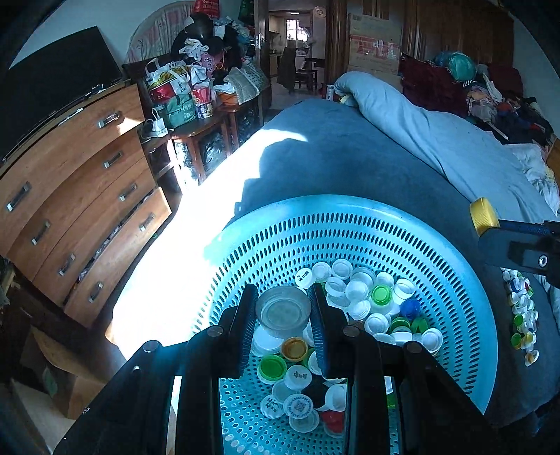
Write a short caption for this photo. Gripper sorting bottle caps over a basin
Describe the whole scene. A black gripper holds a pale round cap above a light blue perforated basin of mostly white and green bottle caps, which sits on a bed with dark blue bedding. Another dark gripper-like device with a yellow piece reaches in from the right, near a group of caps lying on the bed. A wooden chest of drawers stands on the left, and bags, clothes and other belongings are piled up in the background beside a doorway.
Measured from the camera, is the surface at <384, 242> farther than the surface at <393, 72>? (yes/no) No
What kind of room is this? A cluttered bedroom
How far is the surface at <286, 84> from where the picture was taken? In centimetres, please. 300.4 cm
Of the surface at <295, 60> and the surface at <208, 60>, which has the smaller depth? The surface at <208, 60>
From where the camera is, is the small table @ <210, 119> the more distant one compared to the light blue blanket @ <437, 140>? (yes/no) Yes
